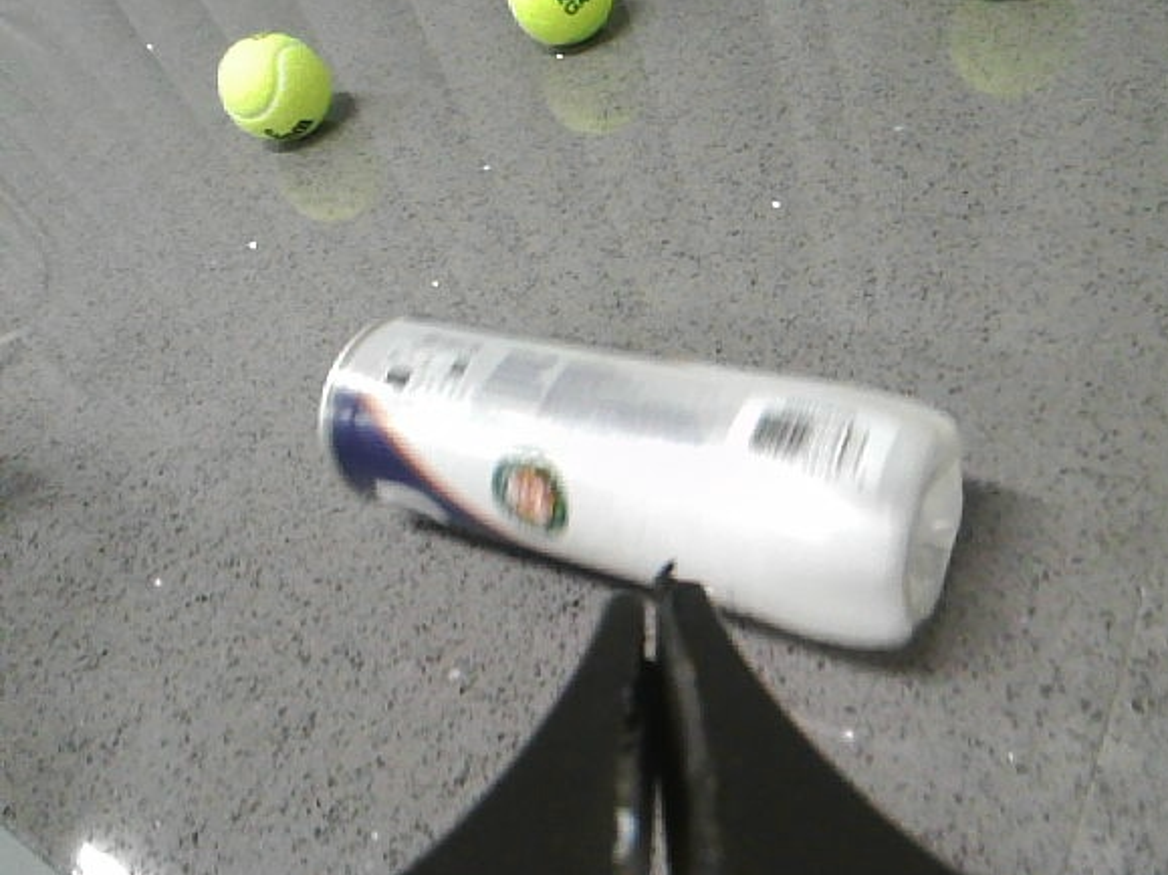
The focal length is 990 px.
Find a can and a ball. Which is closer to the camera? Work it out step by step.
Can: at (795, 494), depth ≈ 26.5 cm
Ball: at (275, 85), depth ≈ 61.4 cm
Depths: 26.5 < 61.4
Closer to the camera: can
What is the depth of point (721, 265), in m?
0.45
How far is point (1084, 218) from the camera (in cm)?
40.2
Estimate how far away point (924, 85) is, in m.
0.50
